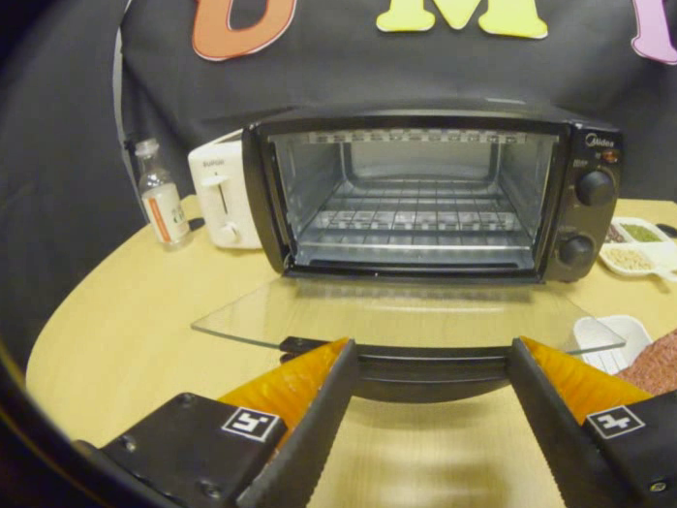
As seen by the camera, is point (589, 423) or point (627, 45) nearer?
point (589, 423)

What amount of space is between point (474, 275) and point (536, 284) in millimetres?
73

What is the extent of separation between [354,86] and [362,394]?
1.965ft

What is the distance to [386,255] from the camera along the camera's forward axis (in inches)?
12.79

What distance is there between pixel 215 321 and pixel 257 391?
9.36 inches

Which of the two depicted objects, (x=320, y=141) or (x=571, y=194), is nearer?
(x=571, y=194)

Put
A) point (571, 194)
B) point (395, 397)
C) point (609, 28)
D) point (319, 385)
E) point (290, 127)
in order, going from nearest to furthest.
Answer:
point (319, 385) → point (395, 397) → point (571, 194) → point (290, 127) → point (609, 28)

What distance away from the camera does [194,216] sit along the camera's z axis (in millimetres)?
572

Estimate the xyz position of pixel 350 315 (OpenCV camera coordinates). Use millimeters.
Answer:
(9, 68, 297)

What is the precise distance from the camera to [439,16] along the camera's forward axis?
1.363 ft

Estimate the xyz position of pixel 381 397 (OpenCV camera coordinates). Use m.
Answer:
(0.017, 0.093, 0.158)

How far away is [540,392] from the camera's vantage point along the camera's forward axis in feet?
0.283

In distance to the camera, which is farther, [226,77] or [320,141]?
[226,77]

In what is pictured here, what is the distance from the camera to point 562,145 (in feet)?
0.613

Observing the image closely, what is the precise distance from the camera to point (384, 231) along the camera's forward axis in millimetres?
359

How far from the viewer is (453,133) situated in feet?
0.710

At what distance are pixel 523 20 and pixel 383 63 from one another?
317mm

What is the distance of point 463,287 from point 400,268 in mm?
69

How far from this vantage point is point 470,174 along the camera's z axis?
435 millimetres

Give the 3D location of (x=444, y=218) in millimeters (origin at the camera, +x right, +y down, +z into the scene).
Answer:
(129, -50, 367)

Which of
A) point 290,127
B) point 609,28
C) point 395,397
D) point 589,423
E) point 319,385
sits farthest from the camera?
point 609,28

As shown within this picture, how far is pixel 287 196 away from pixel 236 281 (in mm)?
150

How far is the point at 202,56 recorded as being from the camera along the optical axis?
54.6 centimetres
